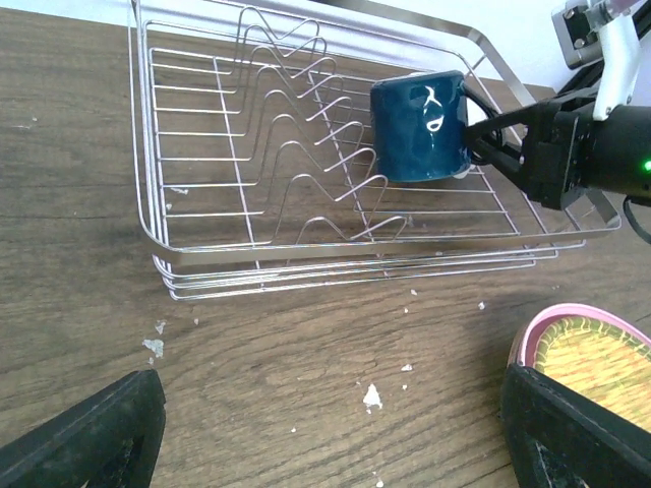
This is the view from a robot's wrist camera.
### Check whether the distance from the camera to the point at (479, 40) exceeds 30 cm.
Yes

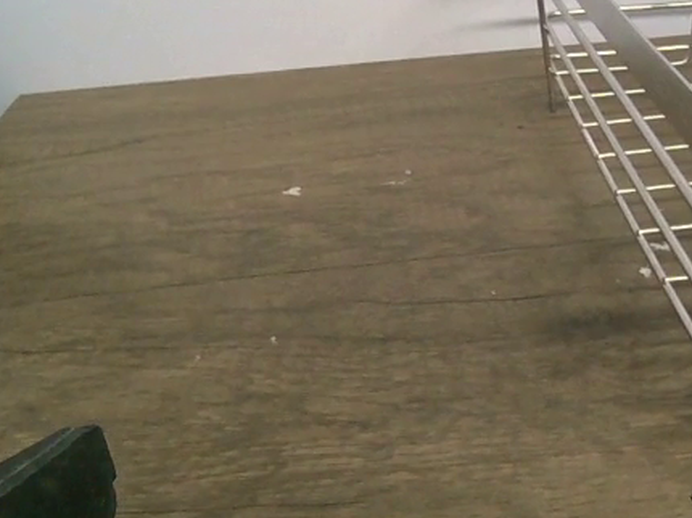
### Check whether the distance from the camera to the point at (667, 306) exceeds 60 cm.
No

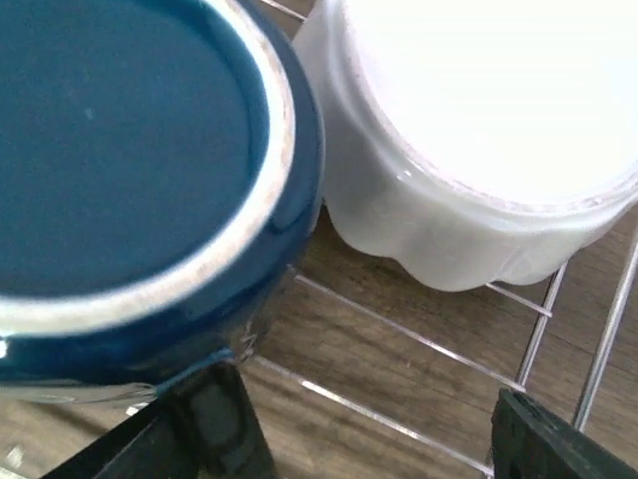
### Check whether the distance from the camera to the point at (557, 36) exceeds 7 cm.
Yes

